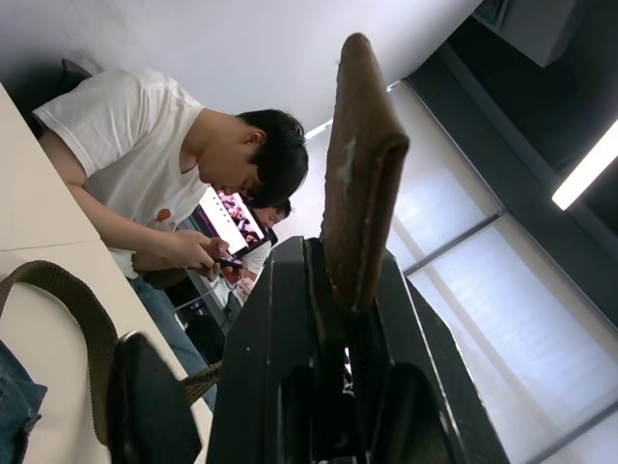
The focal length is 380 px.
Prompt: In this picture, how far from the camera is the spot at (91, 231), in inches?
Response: 22.4 in

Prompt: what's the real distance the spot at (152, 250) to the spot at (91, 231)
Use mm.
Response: 289 mm

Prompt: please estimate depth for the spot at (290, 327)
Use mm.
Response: 62 mm

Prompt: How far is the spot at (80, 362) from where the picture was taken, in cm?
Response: 37.8 cm

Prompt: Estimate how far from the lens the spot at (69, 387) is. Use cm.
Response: 34.6 cm

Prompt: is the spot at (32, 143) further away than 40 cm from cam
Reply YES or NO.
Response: YES

